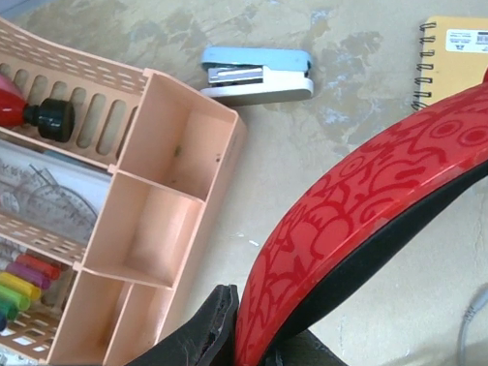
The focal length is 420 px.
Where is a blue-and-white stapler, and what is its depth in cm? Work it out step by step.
Location: (255, 75)
Endpoints: (208, 76), (308, 76)
Size in the image = 308 − 208 = 100 px
Physical size ≈ 9.3 cm
Depth = focal length × physical size / size in the image = 420 × 9.3 / 100 = 39.1 cm
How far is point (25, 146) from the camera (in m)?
0.40
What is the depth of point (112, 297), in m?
0.37
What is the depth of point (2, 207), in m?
0.41
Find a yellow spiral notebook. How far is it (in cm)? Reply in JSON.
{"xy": [463, 41], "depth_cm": 36.5}
